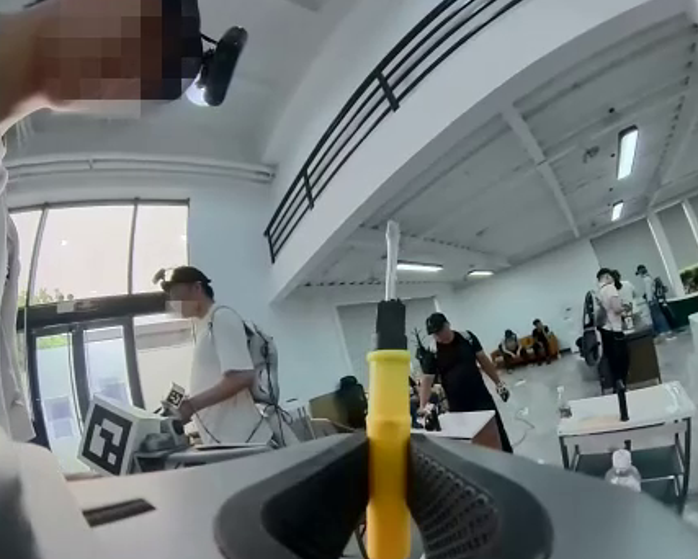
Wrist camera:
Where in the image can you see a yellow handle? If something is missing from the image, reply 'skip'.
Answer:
(388, 453)
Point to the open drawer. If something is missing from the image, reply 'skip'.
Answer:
skip
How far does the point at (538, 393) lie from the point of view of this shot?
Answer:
about 10.3 feet
